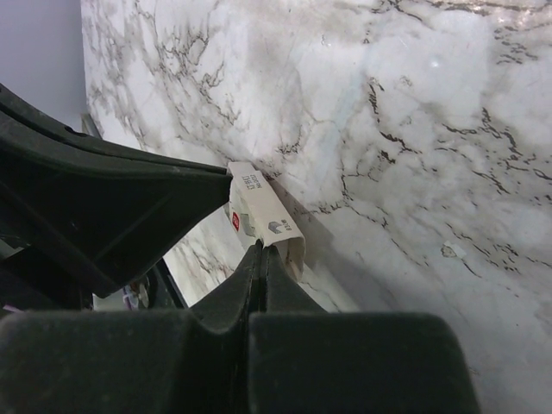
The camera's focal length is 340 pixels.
### What's the range from the camera to the point at (138, 266)? No need to be exact. Reply in plain English.
Measured from the camera, the point at (138, 266) is 0.17 m away.

### Which one is more distant from the lens: the point at (479, 88) or the point at (34, 266)? Reply in plain English.
Measured from the camera, the farther of the point at (479, 88) and the point at (34, 266) is the point at (34, 266).

### Depth ordering question: the point at (37, 353) in front of the point at (52, 138) relative to the camera?
yep

### Is the separation between the point at (53, 358) and the camera under 0.06 m?
yep

### Need depth of the point at (469, 69) from the camera. No need to be exact. Reply in plain English.
The distance between the camera and the point at (469, 69) comes out to 0.09 m.

